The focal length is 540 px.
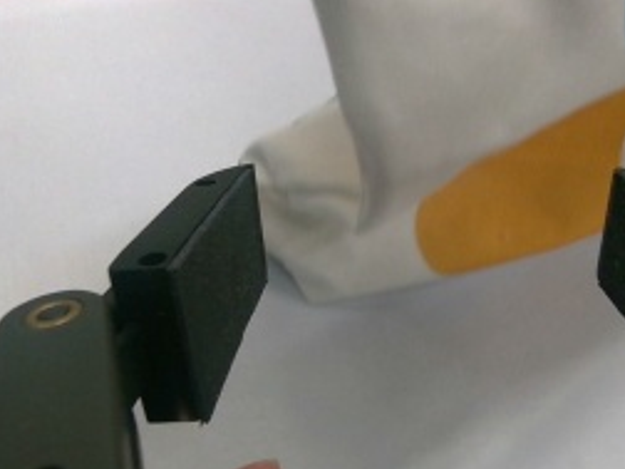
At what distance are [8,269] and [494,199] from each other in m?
0.191

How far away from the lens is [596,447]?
18.9 cm

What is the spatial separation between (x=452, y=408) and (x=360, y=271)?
62 millimetres

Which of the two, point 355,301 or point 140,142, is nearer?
point 355,301

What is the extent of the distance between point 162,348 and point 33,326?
0.052ft

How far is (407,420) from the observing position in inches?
7.71

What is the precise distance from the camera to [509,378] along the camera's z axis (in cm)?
20.6

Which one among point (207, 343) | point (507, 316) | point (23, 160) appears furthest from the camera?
point (23, 160)

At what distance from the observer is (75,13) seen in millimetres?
349

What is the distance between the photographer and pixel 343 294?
0.213 metres

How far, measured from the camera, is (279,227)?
21.0cm

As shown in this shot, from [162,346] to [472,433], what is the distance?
0.149 meters

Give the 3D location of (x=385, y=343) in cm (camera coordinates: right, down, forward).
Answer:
(3.0, 4.4, 21.5)

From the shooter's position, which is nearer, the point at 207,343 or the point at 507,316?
the point at 207,343

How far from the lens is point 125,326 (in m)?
0.080

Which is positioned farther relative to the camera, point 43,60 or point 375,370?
point 43,60

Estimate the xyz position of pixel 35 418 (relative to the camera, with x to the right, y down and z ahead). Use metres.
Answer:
(-0.028, 0.019, 0.061)

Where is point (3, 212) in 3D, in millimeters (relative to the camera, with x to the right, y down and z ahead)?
(-129, -10, 251)

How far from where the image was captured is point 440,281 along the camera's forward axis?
23.3cm

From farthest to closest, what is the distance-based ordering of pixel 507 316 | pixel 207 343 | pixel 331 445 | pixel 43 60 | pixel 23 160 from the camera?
pixel 43 60
pixel 23 160
pixel 507 316
pixel 331 445
pixel 207 343

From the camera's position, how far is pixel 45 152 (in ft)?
0.900

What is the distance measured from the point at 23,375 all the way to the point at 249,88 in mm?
265
